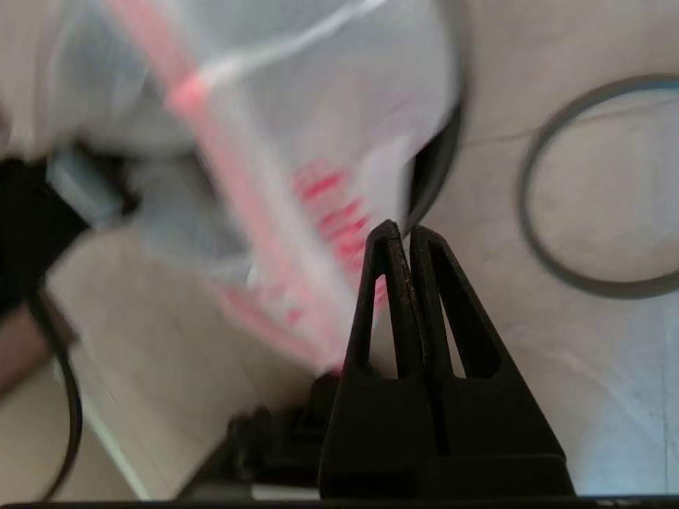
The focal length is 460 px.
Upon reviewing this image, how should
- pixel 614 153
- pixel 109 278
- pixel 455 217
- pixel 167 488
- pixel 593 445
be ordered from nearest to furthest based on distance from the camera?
pixel 614 153 → pixel 455 217 → pixel 593 445 → pixel 109 278 → pixel 167 488

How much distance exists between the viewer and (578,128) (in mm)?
473

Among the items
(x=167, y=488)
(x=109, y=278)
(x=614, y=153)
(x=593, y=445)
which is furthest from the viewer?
(x=167, y=488)

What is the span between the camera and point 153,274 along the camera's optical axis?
0.731m

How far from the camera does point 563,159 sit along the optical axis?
19.31 inches

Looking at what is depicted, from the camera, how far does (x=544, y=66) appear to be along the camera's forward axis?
458 millimetres

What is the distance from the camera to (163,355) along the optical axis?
80.5 cm

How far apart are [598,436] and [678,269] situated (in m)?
0.284

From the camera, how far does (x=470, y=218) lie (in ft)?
1.806

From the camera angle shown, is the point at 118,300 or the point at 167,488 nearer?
the point at 118,300

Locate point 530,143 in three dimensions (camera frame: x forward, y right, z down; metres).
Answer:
(0.493, 0.212, -0.124)

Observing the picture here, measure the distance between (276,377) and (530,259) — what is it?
445mm

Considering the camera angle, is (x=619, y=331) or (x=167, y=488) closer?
(x=619, y=331)

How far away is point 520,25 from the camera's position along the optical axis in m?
0.448

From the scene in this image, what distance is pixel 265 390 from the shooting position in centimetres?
77.7

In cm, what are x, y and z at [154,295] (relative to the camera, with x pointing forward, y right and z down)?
(74.9, -29.7, 6.5)

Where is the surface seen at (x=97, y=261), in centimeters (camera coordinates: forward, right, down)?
(74.8, -38.5, 1.1)

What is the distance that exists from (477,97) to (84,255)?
0.653 metres

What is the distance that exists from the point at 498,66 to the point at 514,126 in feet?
0.217

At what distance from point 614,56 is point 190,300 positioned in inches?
25.65

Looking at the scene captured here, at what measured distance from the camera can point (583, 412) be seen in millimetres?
626

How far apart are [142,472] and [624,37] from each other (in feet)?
3.652

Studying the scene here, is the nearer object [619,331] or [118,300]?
[619,331]
